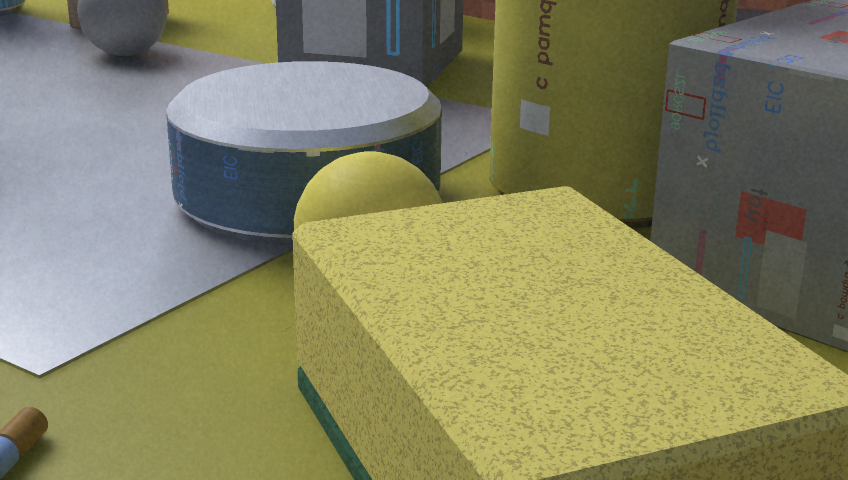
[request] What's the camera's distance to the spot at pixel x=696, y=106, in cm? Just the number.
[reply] 29.5
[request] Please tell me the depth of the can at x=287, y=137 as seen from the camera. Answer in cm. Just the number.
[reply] 32.5
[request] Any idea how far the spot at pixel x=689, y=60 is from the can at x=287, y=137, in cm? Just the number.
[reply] 11.1
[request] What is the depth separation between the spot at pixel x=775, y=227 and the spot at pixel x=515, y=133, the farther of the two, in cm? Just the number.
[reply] 6.9
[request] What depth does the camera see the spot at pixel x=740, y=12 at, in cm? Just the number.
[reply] 48.2
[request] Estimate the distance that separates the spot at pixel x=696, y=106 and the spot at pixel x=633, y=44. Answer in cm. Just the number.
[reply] 4.2
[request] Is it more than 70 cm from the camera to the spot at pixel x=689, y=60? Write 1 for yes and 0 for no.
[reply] 0
